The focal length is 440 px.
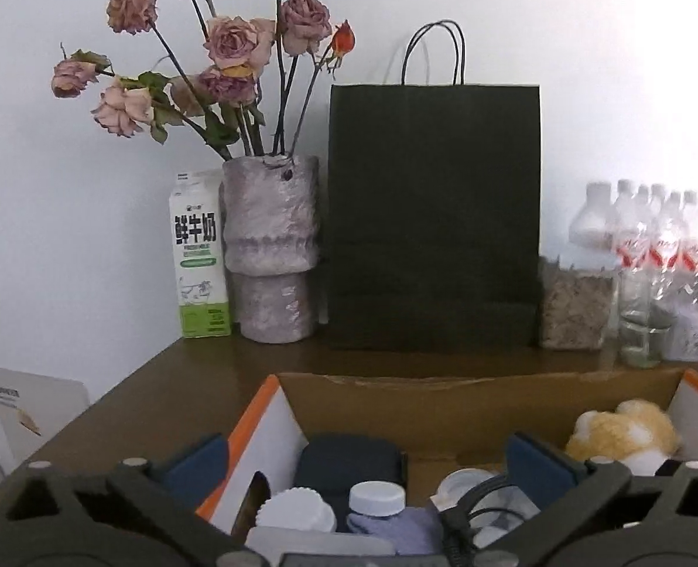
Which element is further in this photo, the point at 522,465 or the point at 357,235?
the point at 357,235

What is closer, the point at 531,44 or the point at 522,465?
the point at 522,465

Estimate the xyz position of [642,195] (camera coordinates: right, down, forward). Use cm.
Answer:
(41.6, -13.7, 51.8)

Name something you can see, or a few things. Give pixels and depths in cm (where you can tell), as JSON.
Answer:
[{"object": "open cardboard box", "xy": [466, 386], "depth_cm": 29.1}, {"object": "black cable", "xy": [481, 492]}, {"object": "purple cloth", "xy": [420, 527], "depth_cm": 20.2}, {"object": "black paper bag", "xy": [434, 217], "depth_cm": 49.7}, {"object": "jar", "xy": [575, 310], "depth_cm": 49.1}, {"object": "black case", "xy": [349, 463], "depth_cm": 26.2}]

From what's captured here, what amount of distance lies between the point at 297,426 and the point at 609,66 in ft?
2.078

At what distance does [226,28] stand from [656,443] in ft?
1.691

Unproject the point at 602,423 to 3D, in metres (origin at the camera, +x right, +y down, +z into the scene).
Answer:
(0.161, 0.086, 0.234)

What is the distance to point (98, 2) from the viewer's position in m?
0.605

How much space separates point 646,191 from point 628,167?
0.046 meters

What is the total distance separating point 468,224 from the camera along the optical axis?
490mm

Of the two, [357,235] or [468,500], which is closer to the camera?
[468,500]

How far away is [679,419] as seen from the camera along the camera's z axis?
0.258 metres

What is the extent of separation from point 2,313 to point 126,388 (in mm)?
685

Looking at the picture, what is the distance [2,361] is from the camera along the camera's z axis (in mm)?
837

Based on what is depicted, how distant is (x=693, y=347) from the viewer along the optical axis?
17.36 inches

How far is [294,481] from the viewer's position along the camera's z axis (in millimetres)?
258

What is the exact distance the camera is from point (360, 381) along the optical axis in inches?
11.81

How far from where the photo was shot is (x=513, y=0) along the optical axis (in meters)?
0.510
